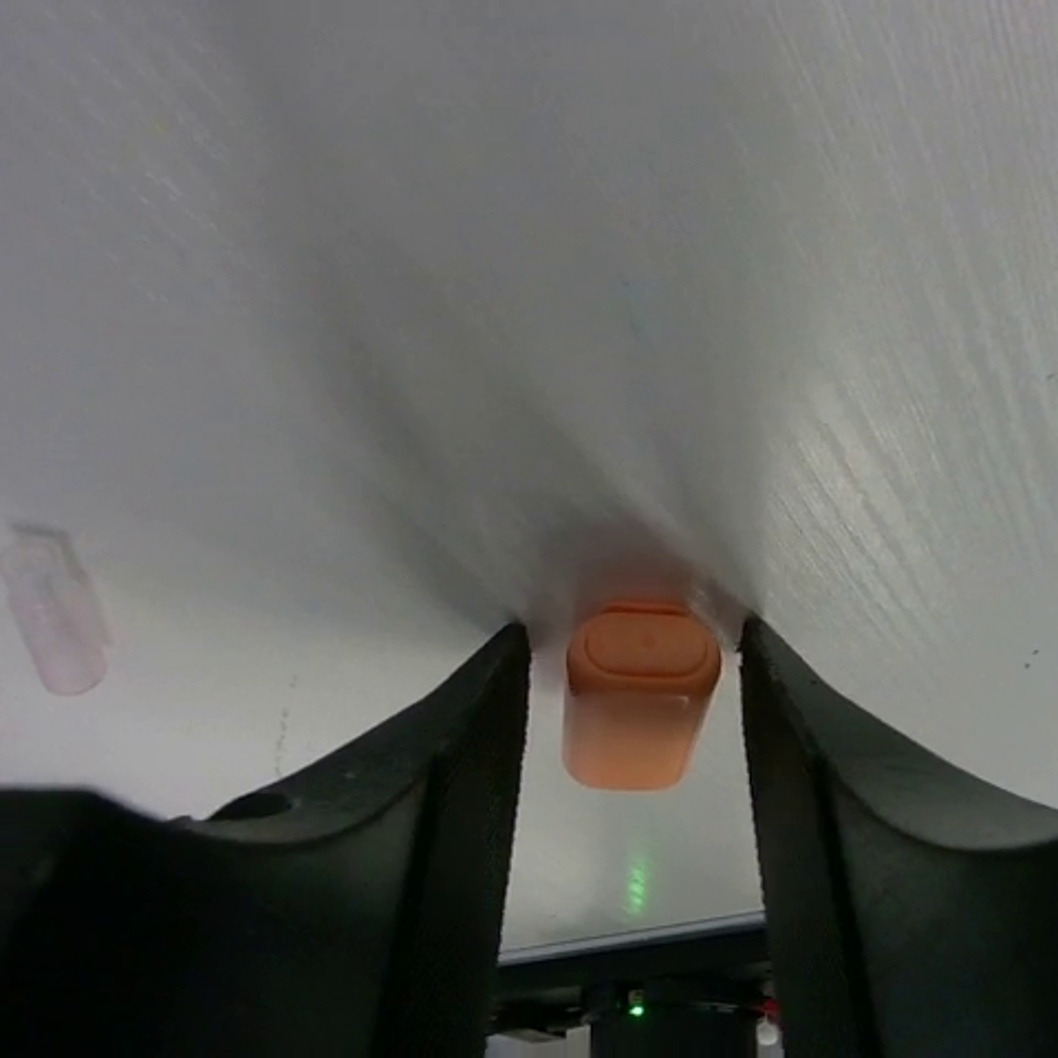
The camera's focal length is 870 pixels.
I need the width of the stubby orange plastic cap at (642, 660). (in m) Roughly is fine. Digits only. 0.02
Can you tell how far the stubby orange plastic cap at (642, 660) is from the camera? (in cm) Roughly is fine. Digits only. 13
